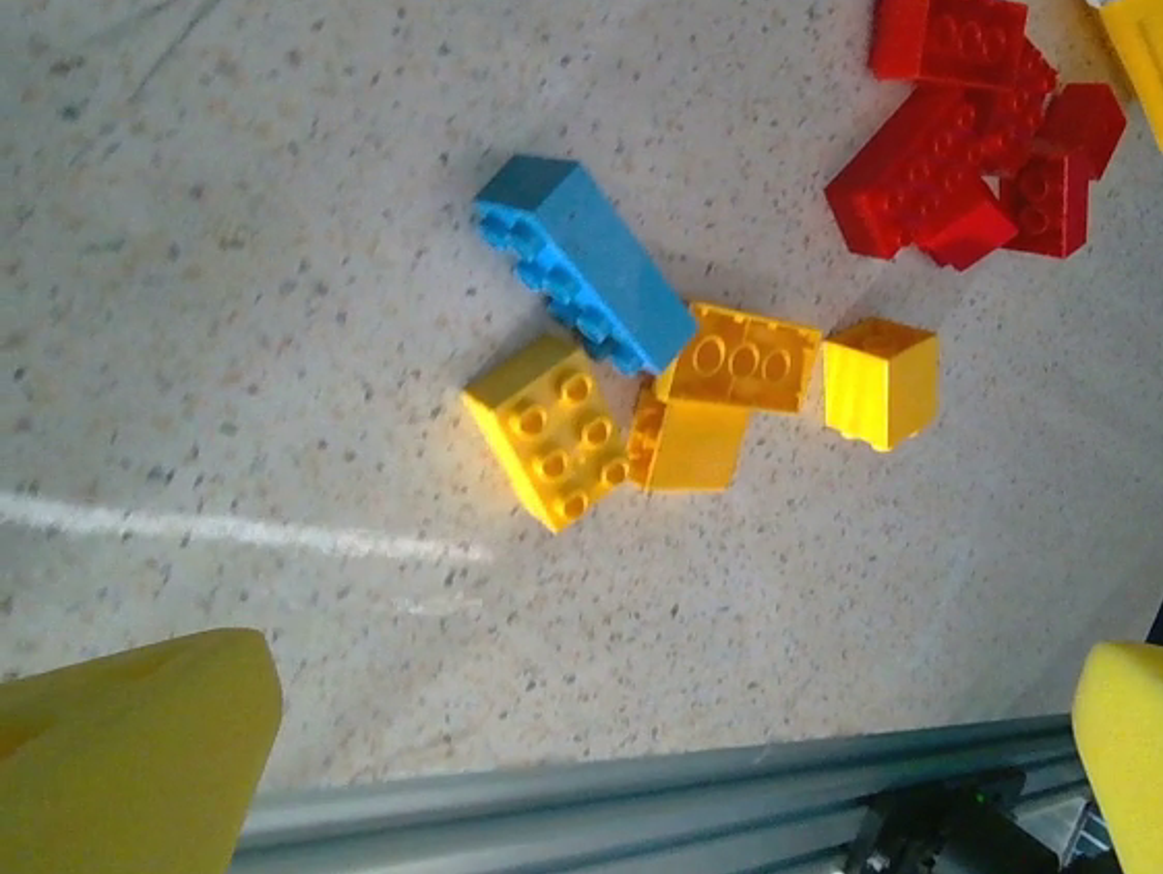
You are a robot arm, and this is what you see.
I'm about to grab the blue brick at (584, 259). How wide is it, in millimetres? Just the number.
28
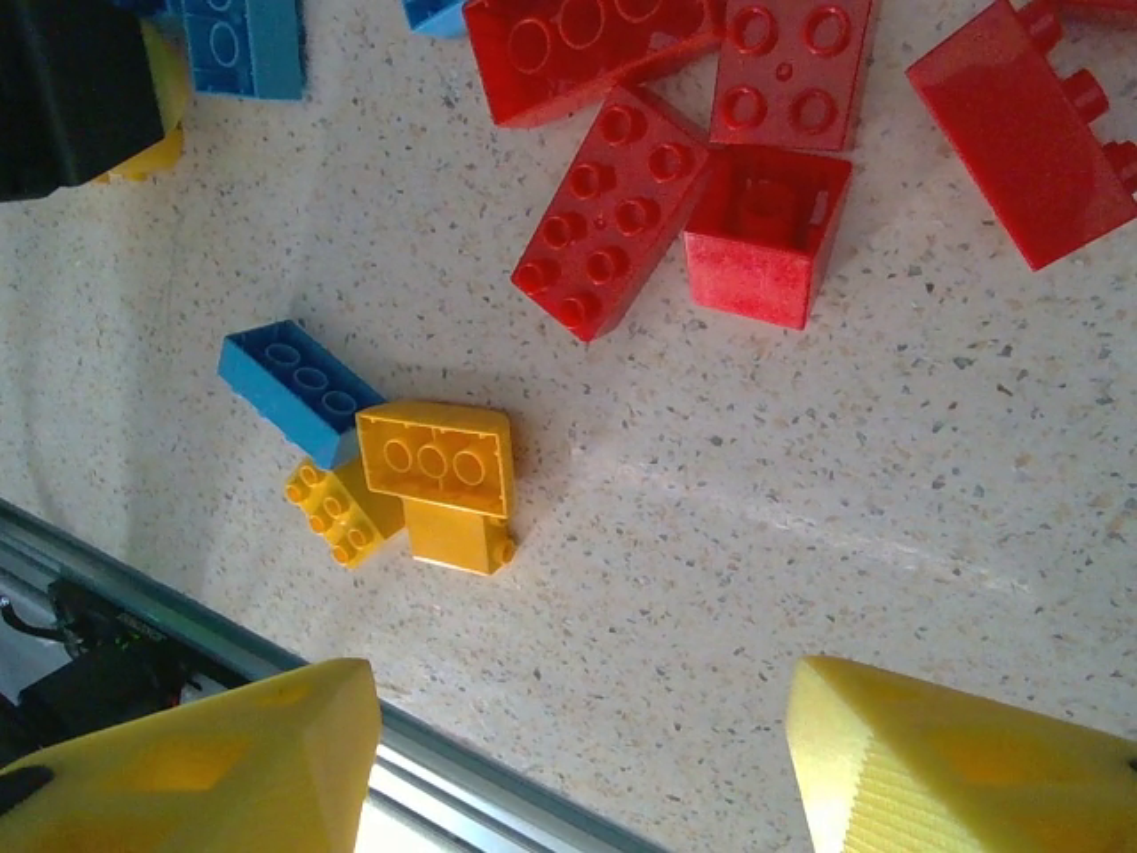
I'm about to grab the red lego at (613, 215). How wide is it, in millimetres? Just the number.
35
